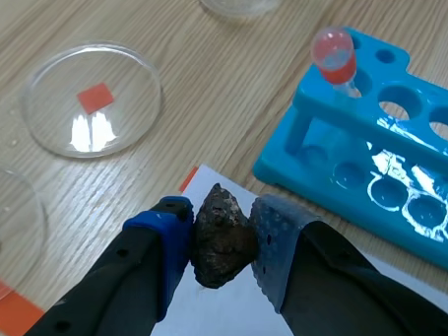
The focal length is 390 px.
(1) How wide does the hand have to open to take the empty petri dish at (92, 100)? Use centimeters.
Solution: roughly 9.3 centimeters
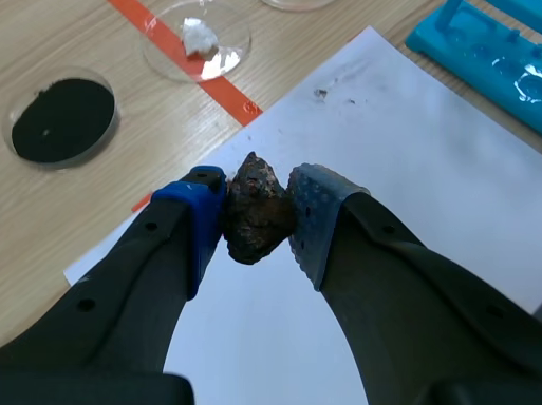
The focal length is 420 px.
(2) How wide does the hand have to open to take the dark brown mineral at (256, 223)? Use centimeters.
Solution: roughly 2.5 centimeters
